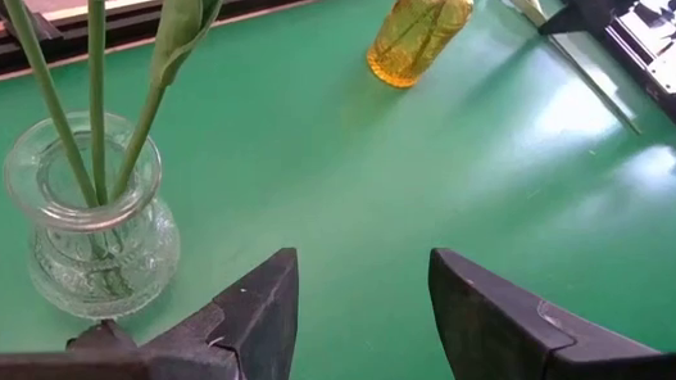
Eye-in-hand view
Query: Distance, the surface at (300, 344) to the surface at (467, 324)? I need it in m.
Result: 0.223
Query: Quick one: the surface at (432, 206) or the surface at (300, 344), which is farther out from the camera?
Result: surface at (432, 206)
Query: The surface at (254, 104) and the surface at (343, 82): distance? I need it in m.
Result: 0.097
